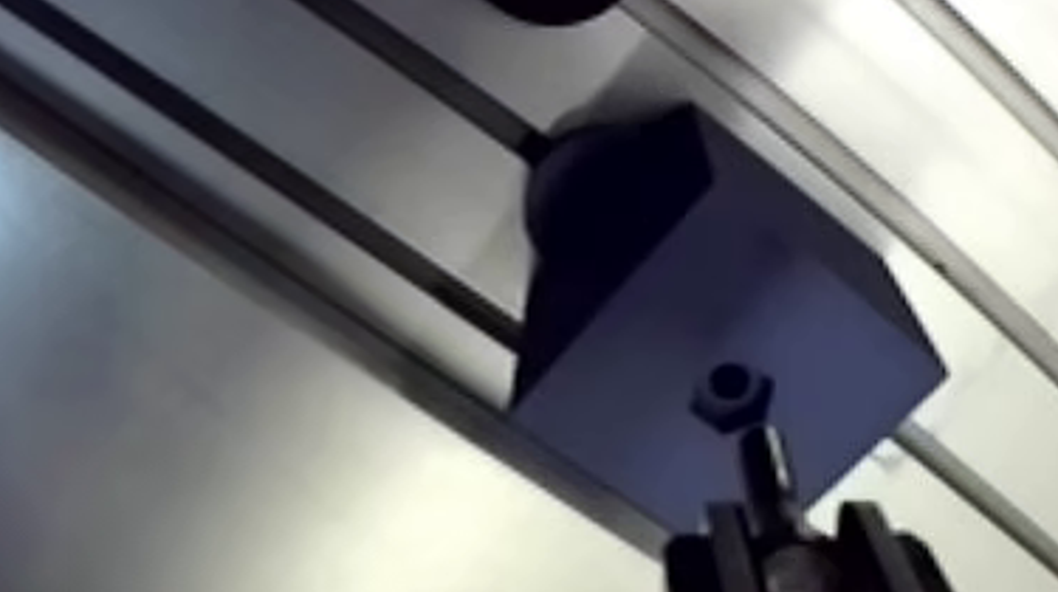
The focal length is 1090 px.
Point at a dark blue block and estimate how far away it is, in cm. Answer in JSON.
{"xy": [703, 272], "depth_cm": 23.1}
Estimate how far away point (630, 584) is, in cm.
35.4
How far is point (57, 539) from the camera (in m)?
0.35
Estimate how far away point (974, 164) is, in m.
0.29
